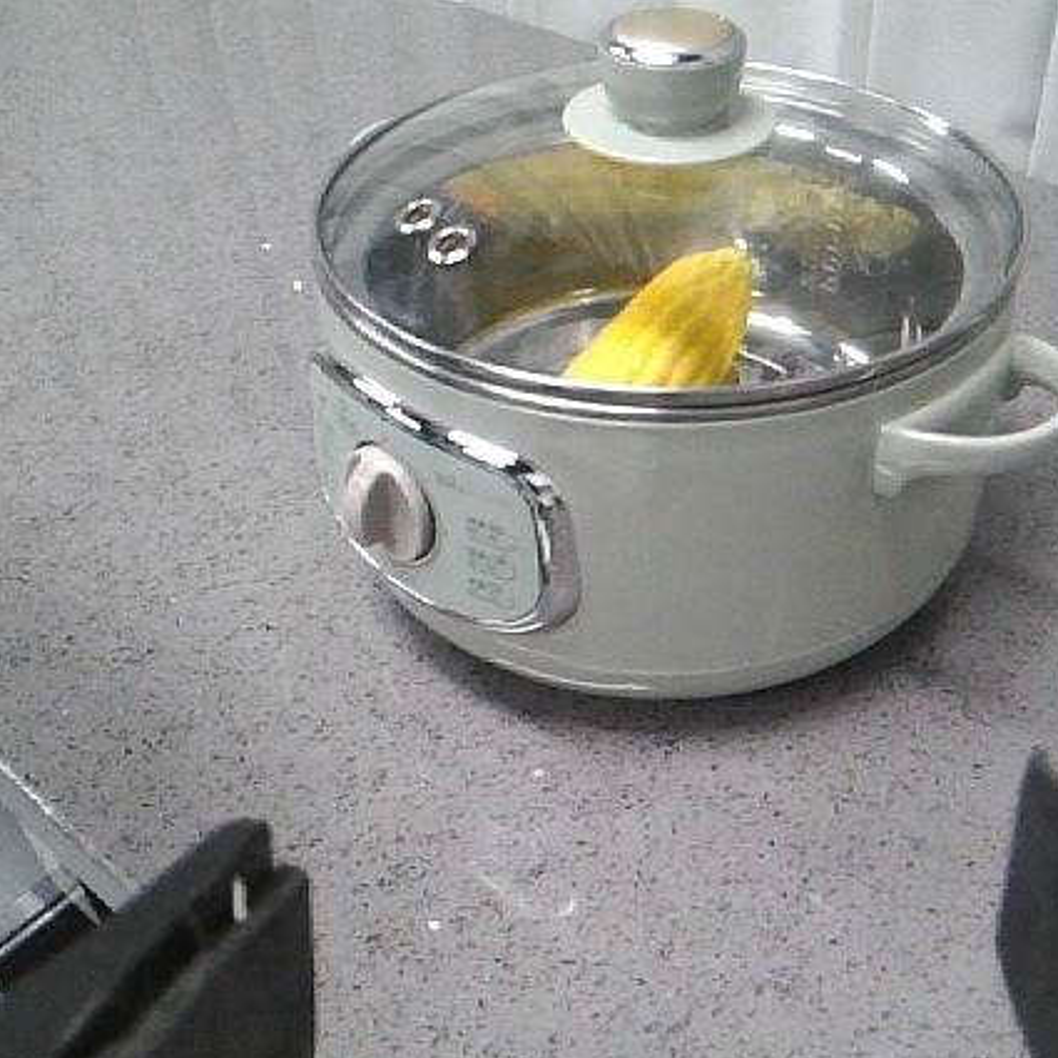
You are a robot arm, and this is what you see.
- Imagine looking back at the camera from the far side of the scene. Would the yellow corn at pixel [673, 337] be on your right or left compared to the chrome knob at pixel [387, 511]?
= left
- Would someone be mistaken to describe the chrome knob as bigger than the pot at pixel [623, 541]?
= yes
- To crop the chrome knob out of this picture while leaving the yellow corn in, which edge, right or left, should the crop come from?
= left
- When resizing the outline of the pot at pixel [623, 541] to match the chrome knob, would a scale factor below 1 be an error?
= no
